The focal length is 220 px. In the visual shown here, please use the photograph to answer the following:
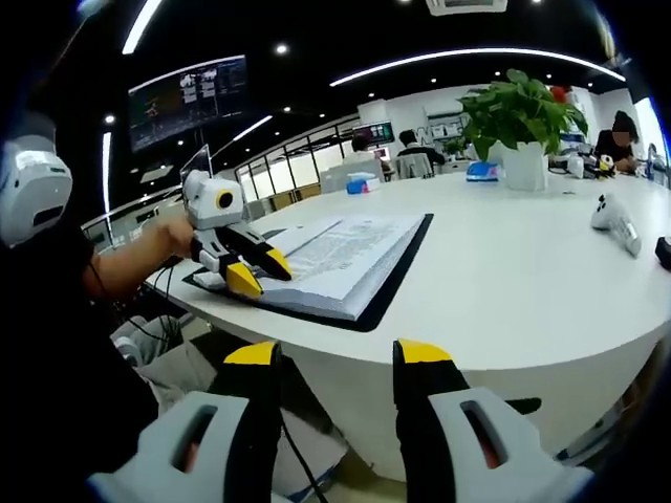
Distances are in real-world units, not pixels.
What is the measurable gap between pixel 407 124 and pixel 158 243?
5.419 m

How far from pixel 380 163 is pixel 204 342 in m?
1.328

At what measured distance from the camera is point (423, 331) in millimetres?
139

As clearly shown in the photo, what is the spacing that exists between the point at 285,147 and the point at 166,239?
5.808 metres

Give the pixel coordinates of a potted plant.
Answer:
(521, 126)

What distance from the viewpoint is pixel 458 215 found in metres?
0.350

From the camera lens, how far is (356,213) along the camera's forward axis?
57.6cm

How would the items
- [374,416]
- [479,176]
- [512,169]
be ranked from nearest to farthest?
[374,416], [512,169], [479,176]

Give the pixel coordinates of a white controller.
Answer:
(613,222)

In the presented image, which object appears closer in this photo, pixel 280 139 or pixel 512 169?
pixel 512 169

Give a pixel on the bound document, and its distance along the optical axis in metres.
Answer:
(341, 257), 0.289 metres

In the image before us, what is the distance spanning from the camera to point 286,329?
0.185 metres

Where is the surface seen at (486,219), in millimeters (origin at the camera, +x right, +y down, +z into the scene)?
(244, -47, 297)

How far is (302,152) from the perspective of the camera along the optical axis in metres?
5.356

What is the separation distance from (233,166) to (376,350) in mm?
6326

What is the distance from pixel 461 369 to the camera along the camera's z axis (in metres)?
0.099

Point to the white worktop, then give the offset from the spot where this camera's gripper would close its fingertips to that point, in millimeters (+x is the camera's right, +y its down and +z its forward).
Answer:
(524, 272), offset (164, -32, 22)

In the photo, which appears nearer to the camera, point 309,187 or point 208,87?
point 208,87

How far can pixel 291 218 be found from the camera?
79.6cm

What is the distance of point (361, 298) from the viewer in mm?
187

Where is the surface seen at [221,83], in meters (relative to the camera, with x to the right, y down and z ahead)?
(-0.523, -0.752, 0.690)
